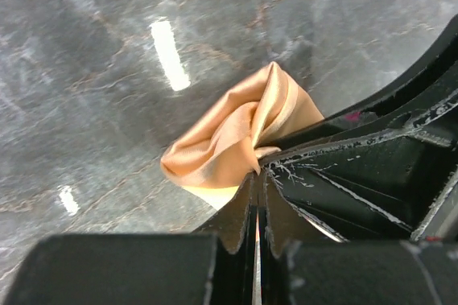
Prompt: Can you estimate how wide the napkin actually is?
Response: 1.4 in

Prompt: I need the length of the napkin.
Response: 3.0 in

